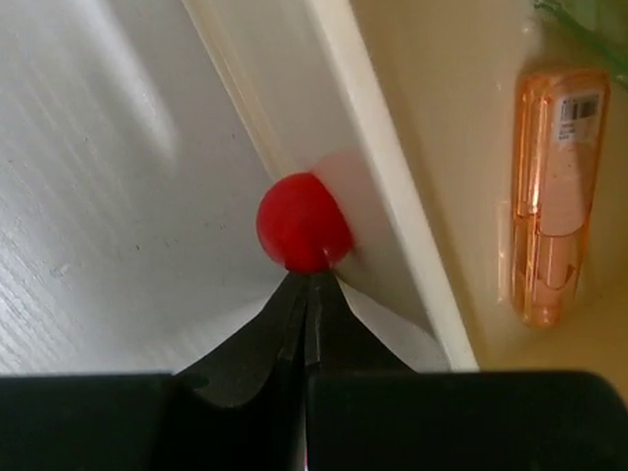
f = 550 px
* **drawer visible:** Y
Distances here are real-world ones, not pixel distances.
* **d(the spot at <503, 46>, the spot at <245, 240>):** 8.8 cm
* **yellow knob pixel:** Can't see any yellow knob
